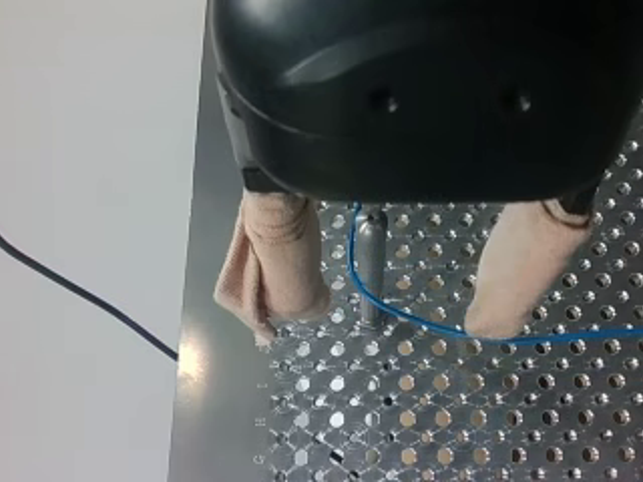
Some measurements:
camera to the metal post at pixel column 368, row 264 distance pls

9.8 inches.

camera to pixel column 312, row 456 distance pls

13.3 inches.

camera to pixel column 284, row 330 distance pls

14.3 inches.

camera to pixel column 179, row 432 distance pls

13.6 inches.

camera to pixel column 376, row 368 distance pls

13.8 inches.

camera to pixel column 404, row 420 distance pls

13.4 inches.

